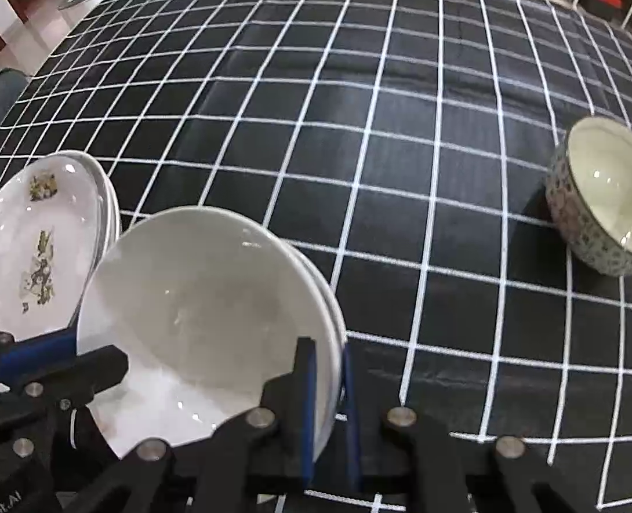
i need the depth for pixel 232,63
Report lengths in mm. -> about 276 mm
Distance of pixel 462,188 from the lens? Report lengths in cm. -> about 20.9 cm
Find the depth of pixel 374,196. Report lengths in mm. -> about 213 mm
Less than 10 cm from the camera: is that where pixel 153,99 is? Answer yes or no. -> no
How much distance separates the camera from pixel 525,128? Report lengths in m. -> about 0.222 m
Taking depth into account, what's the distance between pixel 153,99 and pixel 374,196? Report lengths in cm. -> about 21.8 cm
